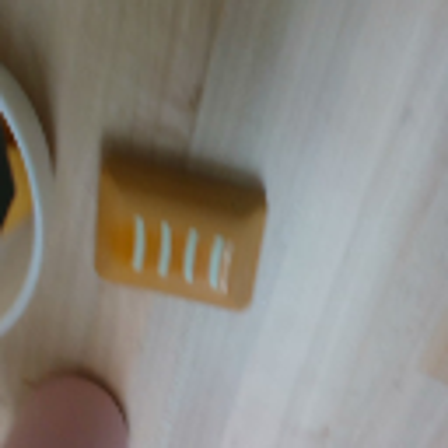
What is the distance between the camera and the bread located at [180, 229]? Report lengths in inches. 8.9 in
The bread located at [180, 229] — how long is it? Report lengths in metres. 0.087 m
